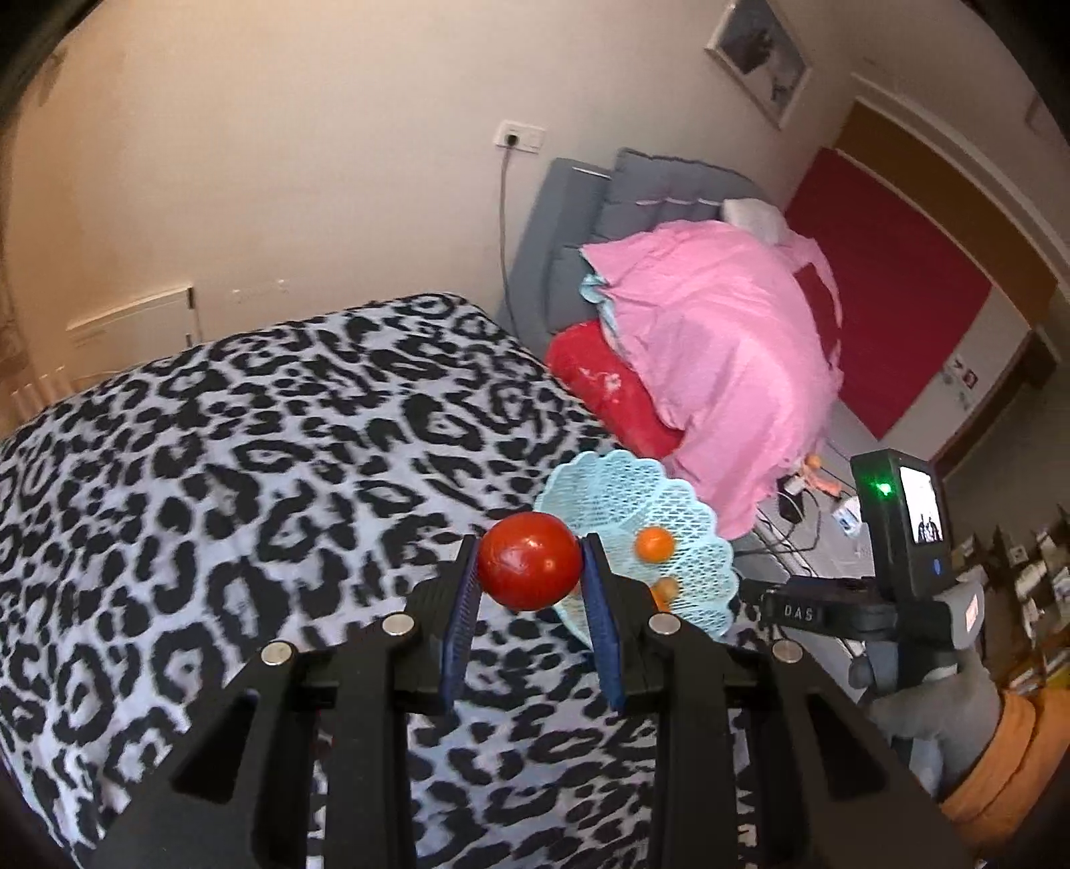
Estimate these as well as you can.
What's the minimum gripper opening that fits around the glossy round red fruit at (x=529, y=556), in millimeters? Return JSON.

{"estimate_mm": 29}

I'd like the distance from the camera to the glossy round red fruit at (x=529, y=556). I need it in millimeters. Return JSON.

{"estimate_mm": 106}

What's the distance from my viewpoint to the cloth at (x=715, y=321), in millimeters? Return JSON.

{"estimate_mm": 1059}

